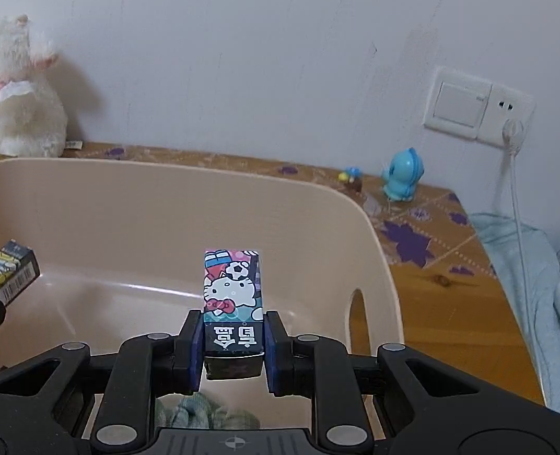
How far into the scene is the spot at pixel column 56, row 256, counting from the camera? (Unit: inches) around 11.9 in
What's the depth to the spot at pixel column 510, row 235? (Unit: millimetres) around 560 mm
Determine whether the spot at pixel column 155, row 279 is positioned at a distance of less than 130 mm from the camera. nope
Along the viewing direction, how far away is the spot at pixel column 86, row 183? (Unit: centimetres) around 26.4 cm
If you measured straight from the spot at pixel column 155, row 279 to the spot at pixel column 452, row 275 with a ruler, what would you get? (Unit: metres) around 0.305 m
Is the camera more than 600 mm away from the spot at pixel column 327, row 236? nope
